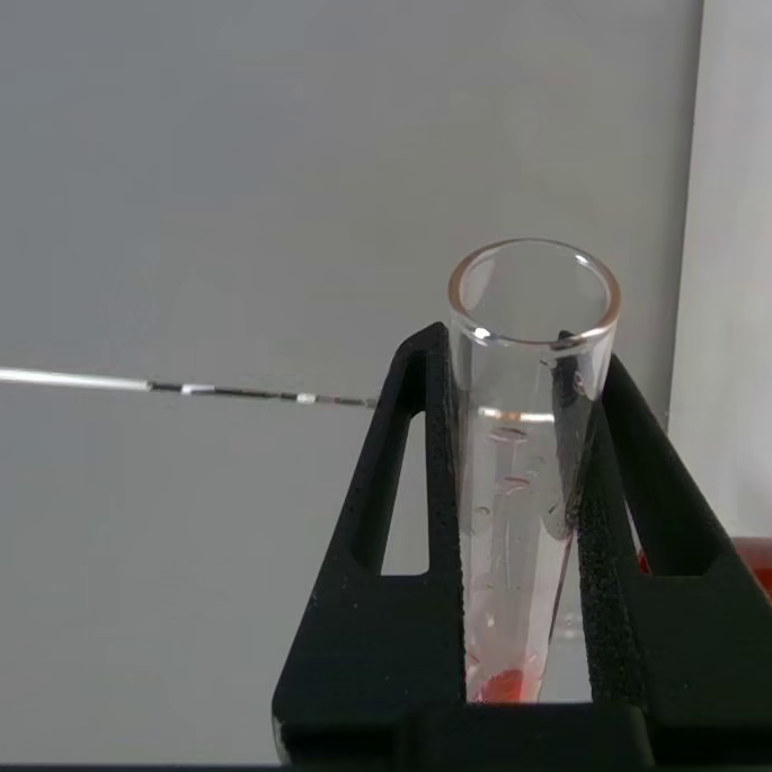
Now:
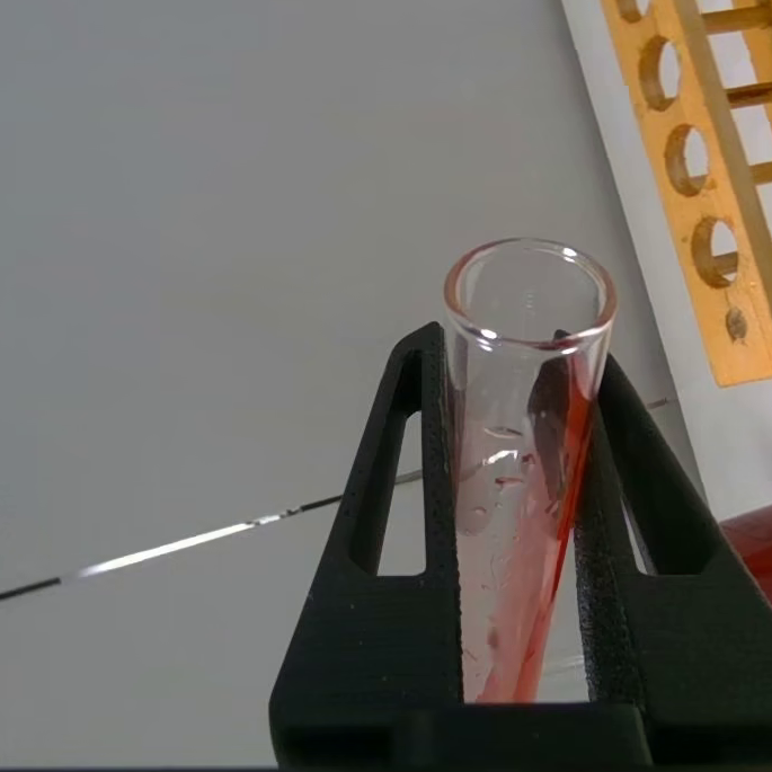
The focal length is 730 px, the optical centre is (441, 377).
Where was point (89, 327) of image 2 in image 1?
[171, 145]
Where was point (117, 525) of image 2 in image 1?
[129, 348]
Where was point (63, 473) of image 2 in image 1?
[94, 277]
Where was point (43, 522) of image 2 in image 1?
[56, 317]
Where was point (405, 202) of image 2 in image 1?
[503, 153]
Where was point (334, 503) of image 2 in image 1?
[340, 404]
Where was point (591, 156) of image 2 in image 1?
[673, 182]
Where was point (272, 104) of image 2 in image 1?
[419, 9]
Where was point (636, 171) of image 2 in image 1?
[714, 212]
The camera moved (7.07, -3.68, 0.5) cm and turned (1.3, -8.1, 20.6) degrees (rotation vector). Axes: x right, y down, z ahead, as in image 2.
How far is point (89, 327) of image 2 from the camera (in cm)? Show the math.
Same point in image 1: (171, 145)
Lens distortion: small
With the camera's turn undone = (171, 145) rotated by (-1.3, 8.1, -20.6) degrees = (225, 259)
Shift in x = 225 − 89 = 136 px
Pixels from centre = 225 − 441 = -216 px
Depth = (focal length × move right − pixels from centre × move ahead) ÷ shift = (730 × 7.07 − (-216) × 0.5) ÷ 136 = (5161.1 − (-108)) ÷ 136 = 5269.1 ÷ 136 = 38.7 cm
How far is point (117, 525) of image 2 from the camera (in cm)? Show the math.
Same point in image 1: (129, 348)
Lens distortion: small
With the camera's turn undone = (129, 348) rotated by (-1.3, 8.1, -20.6) degrees = (255, 454)
Shift in x = 255 − 117 = 138 px
Pixels from centre = 255 − 441 = -186 px
Depth = (focal length × move right − pixels from centre × move ahead) ÷ shift = (730 × 7.07 − (-186) × 0.5) ÷ 138 = (5161.1 − (-93)) ÷ 138 = 5254.1 ÷ 138 = 38.1 cm
